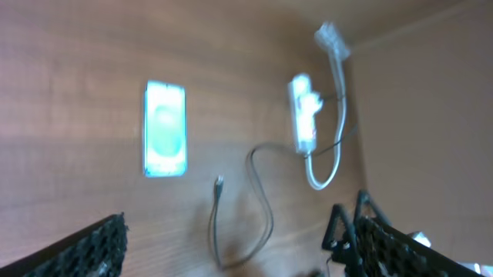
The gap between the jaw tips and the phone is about 353 millimetres.
